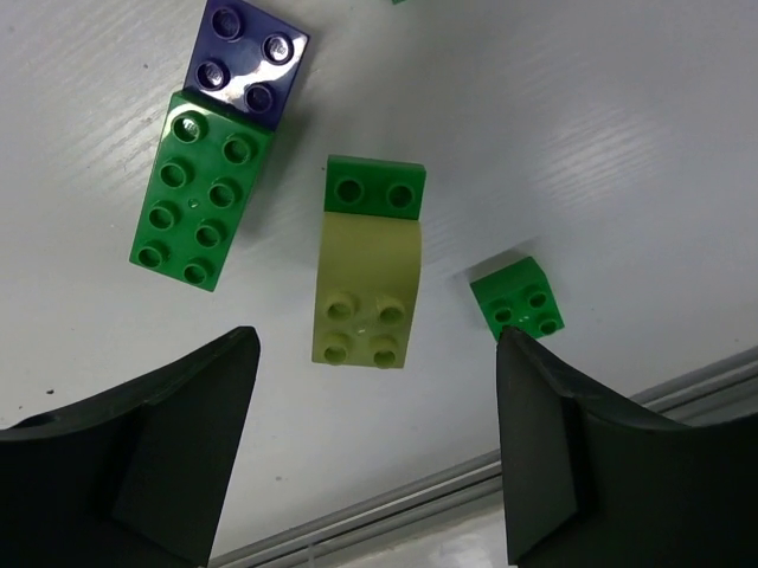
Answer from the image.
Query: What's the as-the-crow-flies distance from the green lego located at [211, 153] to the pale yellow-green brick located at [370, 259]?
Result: 6.2 cm
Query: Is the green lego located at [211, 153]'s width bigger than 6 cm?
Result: no
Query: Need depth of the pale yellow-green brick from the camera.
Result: 14.2 cm
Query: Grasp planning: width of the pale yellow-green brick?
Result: 3.1 cm
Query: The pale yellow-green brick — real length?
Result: 5.0 cm
